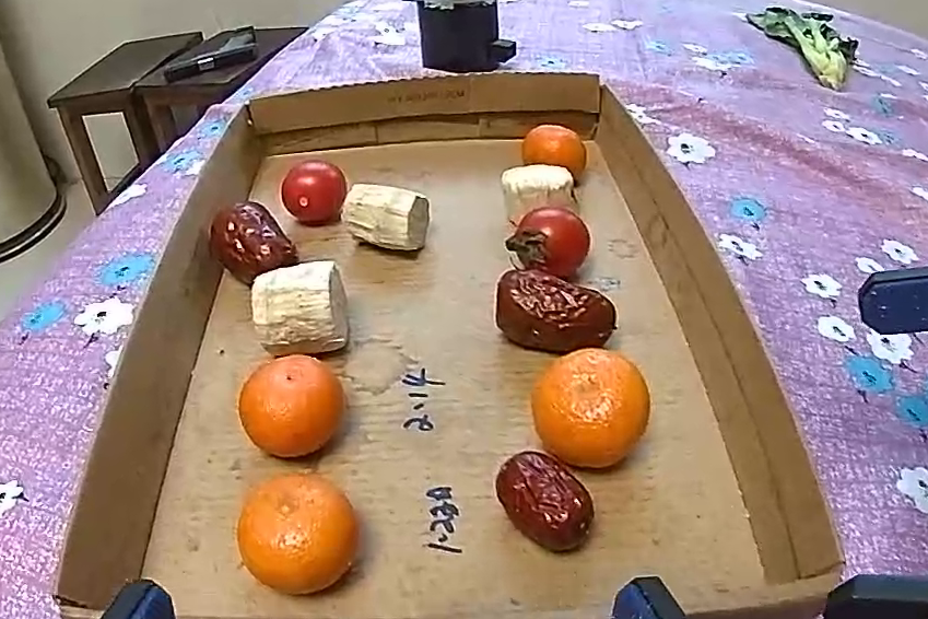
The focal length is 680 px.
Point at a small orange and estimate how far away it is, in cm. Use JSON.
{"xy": [554, 150], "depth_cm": 30.7}
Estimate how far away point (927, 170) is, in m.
0.325
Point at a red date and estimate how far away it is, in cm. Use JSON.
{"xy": [254, 243], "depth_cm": 27.2}
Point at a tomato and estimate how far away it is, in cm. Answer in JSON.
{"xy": [314, 190], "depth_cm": 29.6}
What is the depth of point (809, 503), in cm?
16.0
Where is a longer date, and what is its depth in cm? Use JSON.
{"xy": [554, 311], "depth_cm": 22.8}
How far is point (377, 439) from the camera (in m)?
0.223
